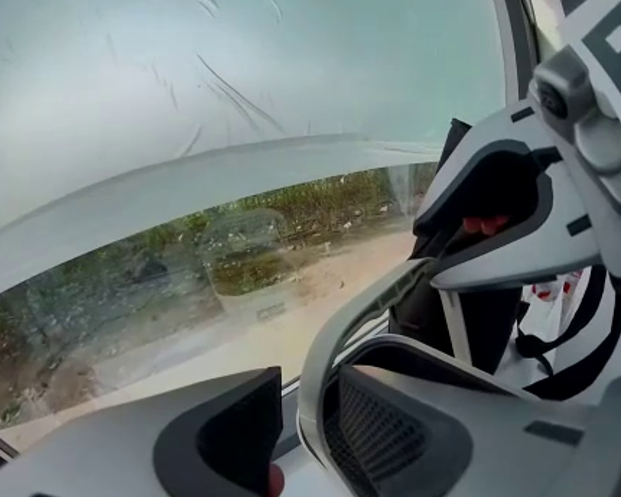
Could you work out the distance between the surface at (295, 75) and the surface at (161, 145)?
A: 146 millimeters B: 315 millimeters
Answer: A
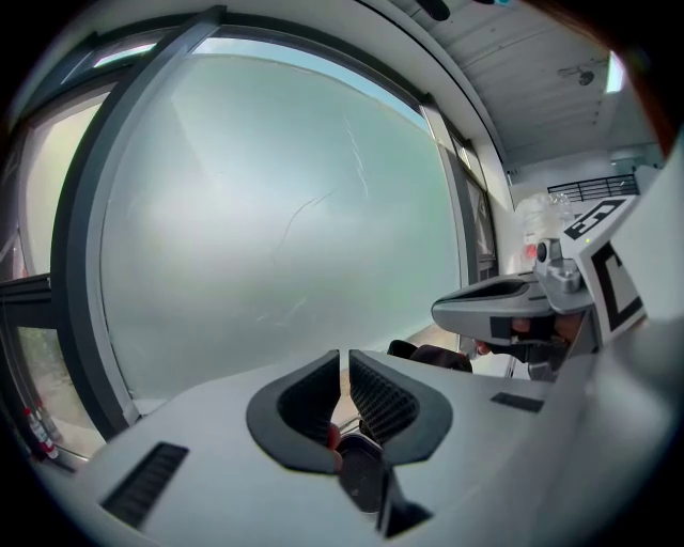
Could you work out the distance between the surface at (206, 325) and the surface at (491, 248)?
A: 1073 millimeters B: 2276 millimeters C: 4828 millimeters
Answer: B
